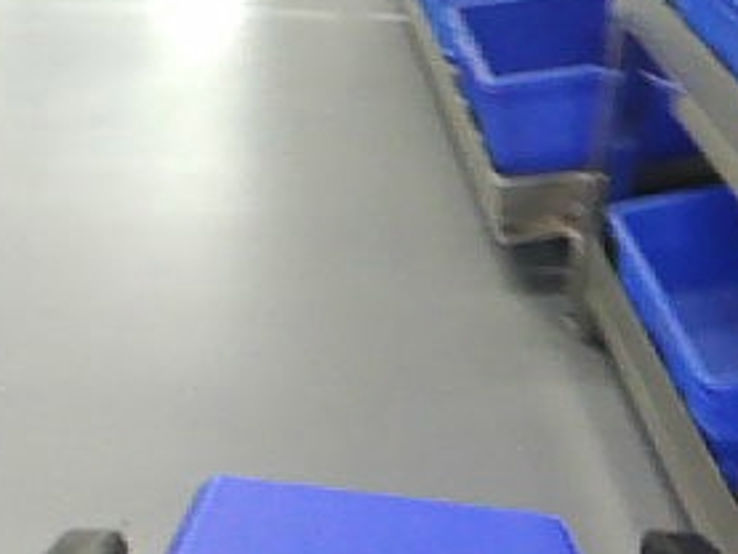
How distant is point 624,81 from the grey floor @ 19,187? [metres] No need to be exact. Tell me briefly.
Answer:
It's about 1.1 m.
Quick check: how far is point 646,249 from point 310,384? [metres] No need to be exact. Tell me briefly.
Answer:
It comes to 0.5 m.
Estimate the distance that separates point 416,288 and point 131,38. [metres] No need to be exact. Tell me briefly.
Answer:
roughly 1.2 m
Looking at this photo, would you say the grey floor @ 19,187 is nearer to the camera than point 131,38? Yes or no?
Answer:
yes
Which is closer: point 491,35, point 310,384? Tell me briefly.
Answer:
Should be point 310,384.
what depth is point 416,288 at
[metres] No need to be exact. Tell me briefly.
Answer:
Depth: 2.1 m.
